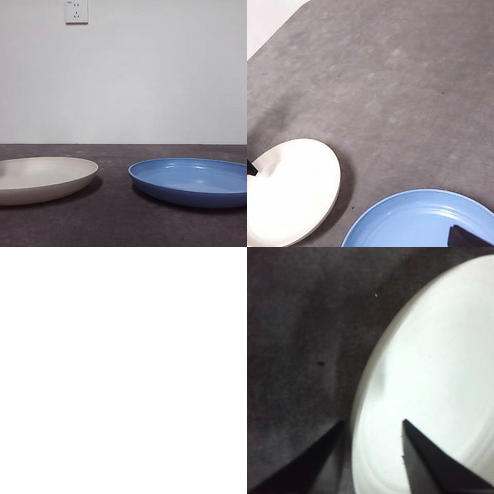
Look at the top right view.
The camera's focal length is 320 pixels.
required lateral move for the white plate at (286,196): left
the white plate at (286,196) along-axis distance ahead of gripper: 13.9 inches
